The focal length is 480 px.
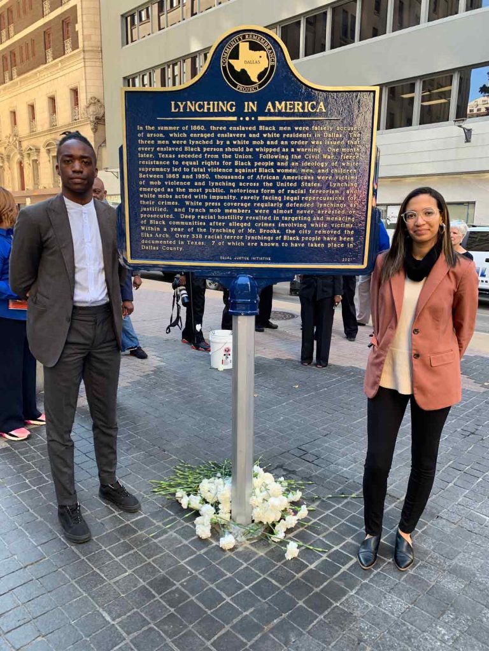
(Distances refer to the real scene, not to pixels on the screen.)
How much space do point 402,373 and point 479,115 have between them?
18.6 meters

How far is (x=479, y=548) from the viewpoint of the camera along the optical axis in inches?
115

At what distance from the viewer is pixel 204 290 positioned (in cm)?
720

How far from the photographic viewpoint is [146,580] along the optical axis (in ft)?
8.48

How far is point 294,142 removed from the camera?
8.63 feet

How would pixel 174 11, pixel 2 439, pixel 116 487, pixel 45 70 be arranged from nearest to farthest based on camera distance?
pixel 116 487
pixel 2 439
pixel 174 11
pixel 45 70

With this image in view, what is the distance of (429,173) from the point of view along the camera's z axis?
745 inches

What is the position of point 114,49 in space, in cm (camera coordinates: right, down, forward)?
(-816, -1739, 3047)

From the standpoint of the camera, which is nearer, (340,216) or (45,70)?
(340,216)

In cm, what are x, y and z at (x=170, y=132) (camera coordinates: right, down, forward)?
(-41, -108, 269)

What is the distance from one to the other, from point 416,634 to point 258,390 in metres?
3.48

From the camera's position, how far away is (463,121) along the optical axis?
1780 cm

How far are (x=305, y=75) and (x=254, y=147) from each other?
21.7 m

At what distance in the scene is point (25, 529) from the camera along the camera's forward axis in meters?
3.00

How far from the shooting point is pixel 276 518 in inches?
118

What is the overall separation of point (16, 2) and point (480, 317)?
141 feet

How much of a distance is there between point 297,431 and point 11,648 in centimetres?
285

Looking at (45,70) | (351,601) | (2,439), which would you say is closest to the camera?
(351,601)

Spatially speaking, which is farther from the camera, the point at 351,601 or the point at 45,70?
the point at 45,70

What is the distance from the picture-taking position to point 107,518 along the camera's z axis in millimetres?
3119

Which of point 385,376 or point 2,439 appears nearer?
point 385,376

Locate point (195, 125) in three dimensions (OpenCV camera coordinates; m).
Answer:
(-0.27, -1.10, 2.66)

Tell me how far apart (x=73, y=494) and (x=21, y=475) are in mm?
858
